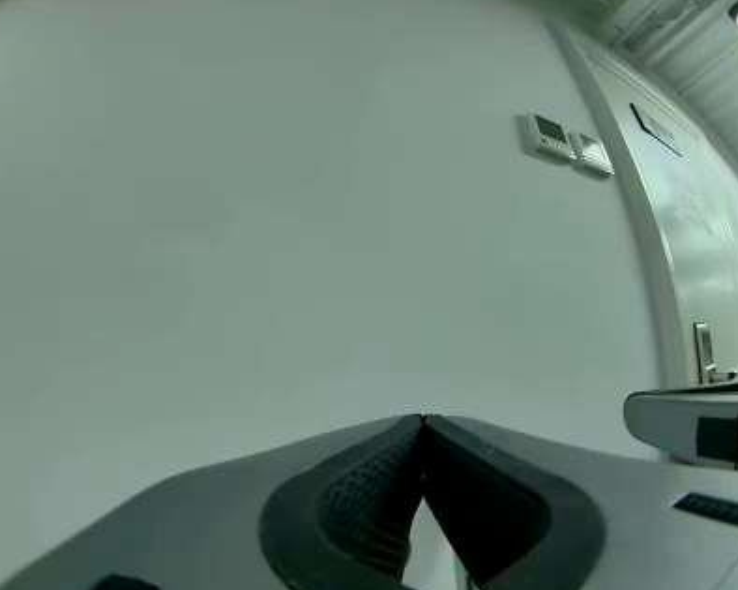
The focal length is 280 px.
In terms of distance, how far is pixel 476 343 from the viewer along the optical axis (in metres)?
0.283

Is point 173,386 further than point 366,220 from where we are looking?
No

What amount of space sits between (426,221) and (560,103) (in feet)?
1.584

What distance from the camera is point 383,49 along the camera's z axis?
0.375 meters

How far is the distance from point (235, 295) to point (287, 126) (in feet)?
0.684

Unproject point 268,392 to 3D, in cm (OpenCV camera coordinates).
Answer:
(-8.9, 8.5, 24.3)

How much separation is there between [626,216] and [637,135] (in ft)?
1.379

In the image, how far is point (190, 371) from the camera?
236 millimetres

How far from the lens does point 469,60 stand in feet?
1.344

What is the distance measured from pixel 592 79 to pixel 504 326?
75.8 cm

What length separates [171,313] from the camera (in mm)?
245

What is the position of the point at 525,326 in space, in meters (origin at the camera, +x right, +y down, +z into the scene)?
(0.181, 0.039, 0.297)

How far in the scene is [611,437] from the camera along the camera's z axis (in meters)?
0.281

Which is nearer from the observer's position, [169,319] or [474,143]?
[169,319]

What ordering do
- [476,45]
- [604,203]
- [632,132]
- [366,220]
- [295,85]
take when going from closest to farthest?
[366,220] → [295,85] → [604,203] → [476,45] → [632,132]

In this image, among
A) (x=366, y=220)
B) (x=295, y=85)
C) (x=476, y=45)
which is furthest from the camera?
(x=476, y=45)

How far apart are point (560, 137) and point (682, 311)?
1.503ft

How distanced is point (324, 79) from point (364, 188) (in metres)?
0.192

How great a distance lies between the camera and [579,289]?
0.326 metres

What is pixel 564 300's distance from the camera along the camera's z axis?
317mm

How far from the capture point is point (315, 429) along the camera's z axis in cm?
24.2

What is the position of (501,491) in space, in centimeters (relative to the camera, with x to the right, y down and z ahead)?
(3.3, 5.4, 6.2)

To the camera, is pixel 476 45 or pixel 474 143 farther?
pixel 476 45
